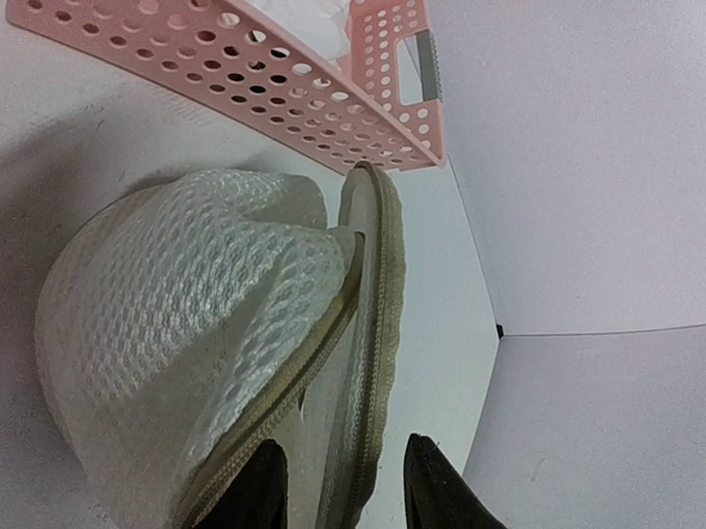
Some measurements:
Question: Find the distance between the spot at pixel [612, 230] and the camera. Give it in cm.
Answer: Close to 52.0 cm.

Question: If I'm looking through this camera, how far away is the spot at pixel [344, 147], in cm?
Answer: It's 24.3 cm away.

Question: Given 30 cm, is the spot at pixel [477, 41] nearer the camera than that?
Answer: no

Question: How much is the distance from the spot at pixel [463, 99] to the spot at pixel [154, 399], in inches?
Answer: Roughly 22.4 in.

